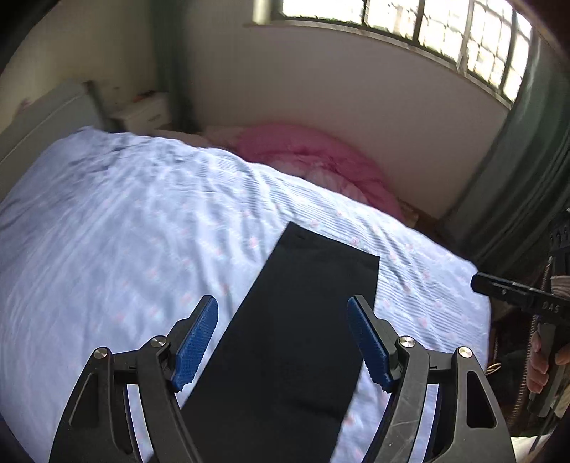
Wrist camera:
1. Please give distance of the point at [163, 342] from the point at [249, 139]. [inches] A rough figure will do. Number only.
53
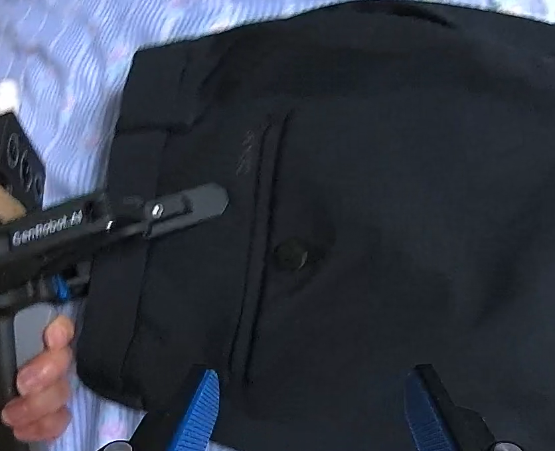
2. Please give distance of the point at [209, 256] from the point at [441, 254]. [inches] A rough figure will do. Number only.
5
